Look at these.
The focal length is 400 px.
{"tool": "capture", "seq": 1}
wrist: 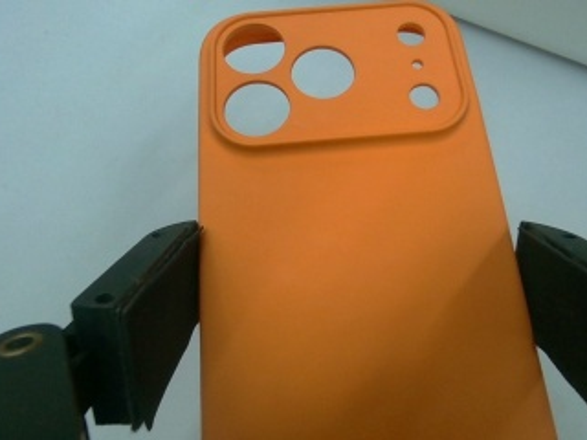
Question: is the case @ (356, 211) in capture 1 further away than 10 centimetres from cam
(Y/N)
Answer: N

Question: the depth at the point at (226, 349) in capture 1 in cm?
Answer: approx. 8.2 centimetres

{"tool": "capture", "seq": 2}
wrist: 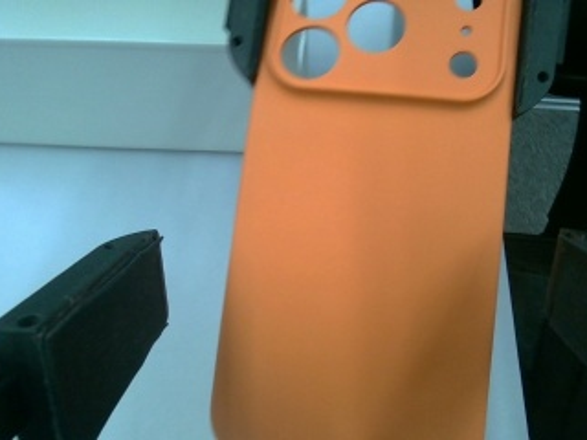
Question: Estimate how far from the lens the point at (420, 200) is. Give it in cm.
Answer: approx. 10.0 centimetres

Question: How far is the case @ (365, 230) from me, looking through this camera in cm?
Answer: approx. 10.1 centimetres

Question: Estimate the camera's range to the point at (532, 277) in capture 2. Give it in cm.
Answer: approx. 34.2 centimetres

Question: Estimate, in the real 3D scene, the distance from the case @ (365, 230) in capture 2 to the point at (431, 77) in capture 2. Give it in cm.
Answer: approx. 4.4 centimetres

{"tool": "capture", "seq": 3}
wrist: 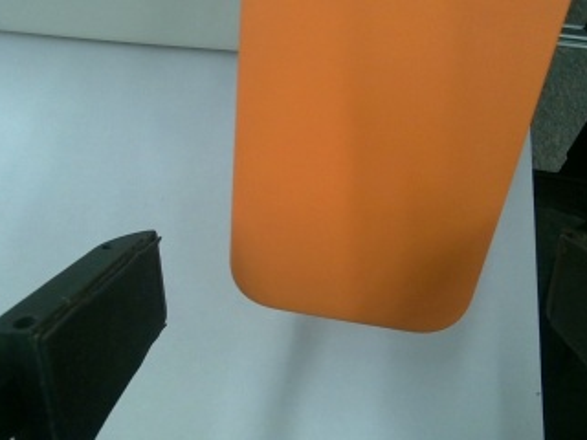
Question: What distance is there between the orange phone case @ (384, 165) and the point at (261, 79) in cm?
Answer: approx. 3.6 centimetres

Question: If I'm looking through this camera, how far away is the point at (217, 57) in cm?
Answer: approx. 25.8 centimetres

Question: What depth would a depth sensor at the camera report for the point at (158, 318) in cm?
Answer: approx. 8.4 centimetres

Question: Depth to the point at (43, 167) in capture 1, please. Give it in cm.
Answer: approx. 19.9 centimetres

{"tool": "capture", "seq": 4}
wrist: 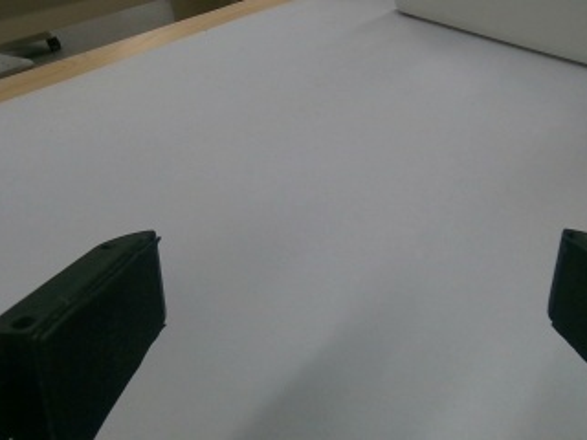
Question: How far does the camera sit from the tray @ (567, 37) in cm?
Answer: approx. 31.1 centimetres

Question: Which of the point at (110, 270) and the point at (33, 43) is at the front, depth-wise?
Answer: the point at (110, 270)

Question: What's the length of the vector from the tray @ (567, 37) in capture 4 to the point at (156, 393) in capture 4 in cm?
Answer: approx. 38.4 centimetres

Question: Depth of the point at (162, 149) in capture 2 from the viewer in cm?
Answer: approx. 29.4 centimetres

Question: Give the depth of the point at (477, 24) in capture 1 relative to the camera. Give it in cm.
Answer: approx. 20.7 centimetres

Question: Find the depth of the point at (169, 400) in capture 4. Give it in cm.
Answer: approx. 15.0 centimetres

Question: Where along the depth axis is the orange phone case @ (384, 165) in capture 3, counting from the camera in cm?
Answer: approx. 9.6 centimetres

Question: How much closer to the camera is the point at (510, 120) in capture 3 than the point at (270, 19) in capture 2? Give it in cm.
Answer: 2.7 centimetres

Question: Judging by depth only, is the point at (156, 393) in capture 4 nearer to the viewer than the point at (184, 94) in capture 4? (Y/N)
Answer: Y

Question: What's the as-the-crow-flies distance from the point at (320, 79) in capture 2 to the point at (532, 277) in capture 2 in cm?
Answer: approx. 32.6 centimetres

